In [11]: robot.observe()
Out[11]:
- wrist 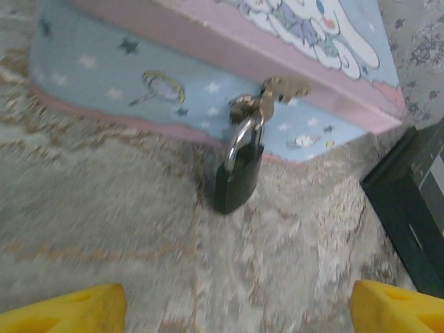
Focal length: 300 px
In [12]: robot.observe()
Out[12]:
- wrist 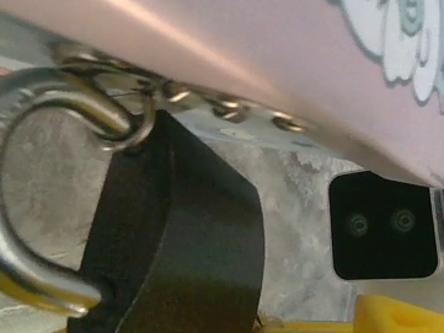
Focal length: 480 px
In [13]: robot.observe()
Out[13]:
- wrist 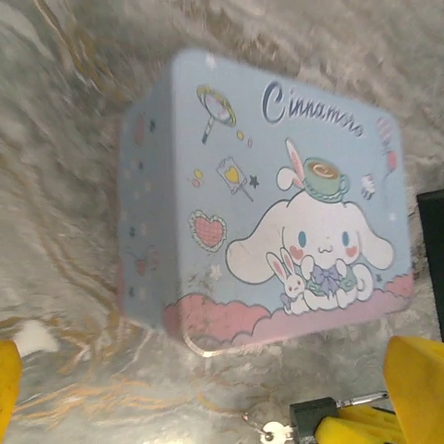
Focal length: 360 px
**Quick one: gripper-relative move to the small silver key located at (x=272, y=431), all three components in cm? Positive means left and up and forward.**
[-5, -17, +10]

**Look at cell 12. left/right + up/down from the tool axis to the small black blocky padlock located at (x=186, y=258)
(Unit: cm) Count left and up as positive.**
[+1, +3]

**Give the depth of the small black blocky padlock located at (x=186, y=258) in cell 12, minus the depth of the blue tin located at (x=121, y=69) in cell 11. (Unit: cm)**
-4

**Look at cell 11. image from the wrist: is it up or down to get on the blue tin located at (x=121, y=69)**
up

